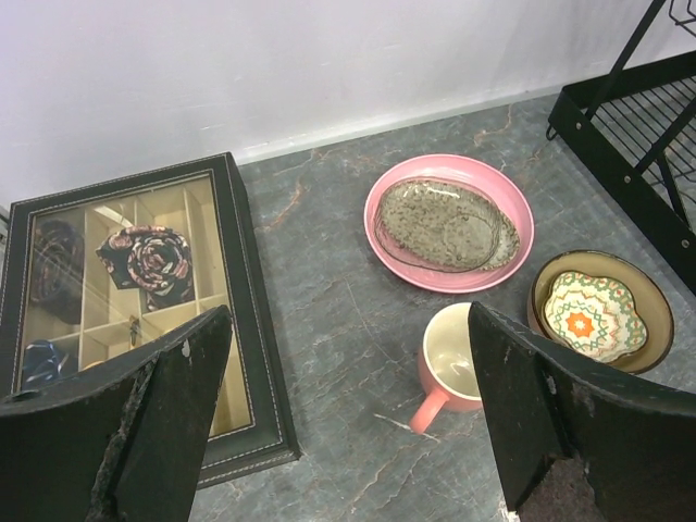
Does sliding the dish rack at (626, 124) across to the salmon-pink mug bring it closer to the camera or take it farther from the camera?
1) farther
2) closer

2)

Imagine someone sliding the salmon-pink mug over to the patterned bowl at (588, 310). Right or left, in the image?
1) right
2) left

1)

Please say whether the large pink plate at (455, 169) is too wide for gripper fingers that open to 10 centimetres.
1) No
2) Yes

2)

If we moved the large pink plate at (455, 169) instead of the camera, which way sideways would it need to go to be horizontally centred in the photo?
1) right
2) left

2)

Compared with the amber bowl at (654, 309), is the dish rack at (626, 124) farther from the camera or closer to it?
1) farther
2) closer

1)

